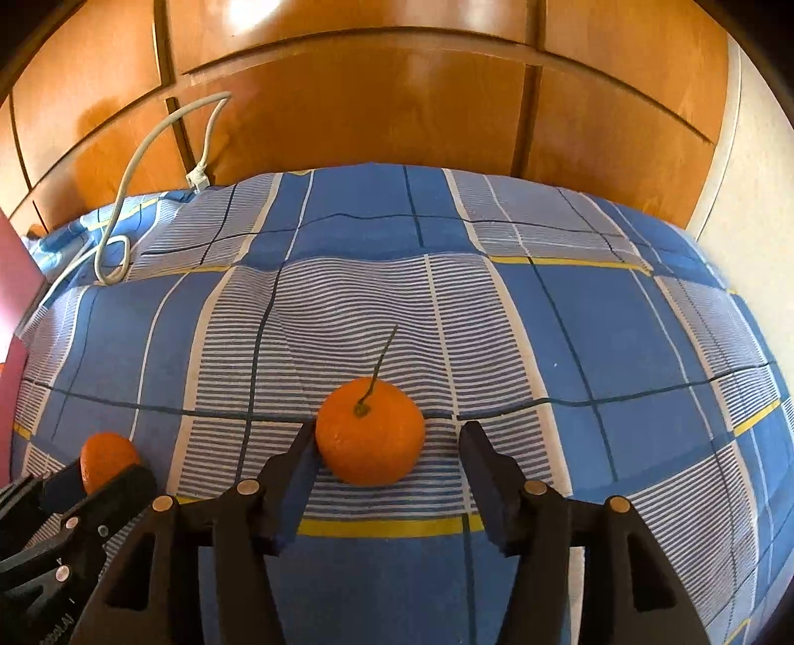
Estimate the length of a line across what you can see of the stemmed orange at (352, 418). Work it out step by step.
Real span ~ 3.5 cm
Endpoints: (315, 430), (411, 399)
Span in the image = sqrt((411 - 315)**2 + (430 - 399)**2) = 101 px
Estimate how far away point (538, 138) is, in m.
0.253
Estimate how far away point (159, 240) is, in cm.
22.3
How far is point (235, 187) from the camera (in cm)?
24.6
